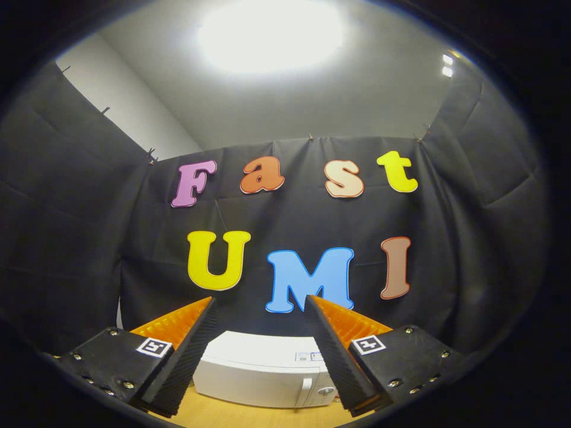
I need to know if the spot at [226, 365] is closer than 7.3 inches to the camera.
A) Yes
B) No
B) No

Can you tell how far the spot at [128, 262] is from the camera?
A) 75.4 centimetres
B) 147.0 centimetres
A) 75.4 centimetres

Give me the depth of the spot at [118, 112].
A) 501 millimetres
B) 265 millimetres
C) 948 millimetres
C) 948 millimetres

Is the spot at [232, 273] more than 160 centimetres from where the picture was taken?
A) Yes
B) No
B) No

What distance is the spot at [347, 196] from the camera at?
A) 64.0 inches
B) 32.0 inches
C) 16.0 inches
B) 32.0 inches

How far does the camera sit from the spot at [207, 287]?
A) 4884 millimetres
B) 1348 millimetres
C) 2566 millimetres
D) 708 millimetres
D) 708 millimetres

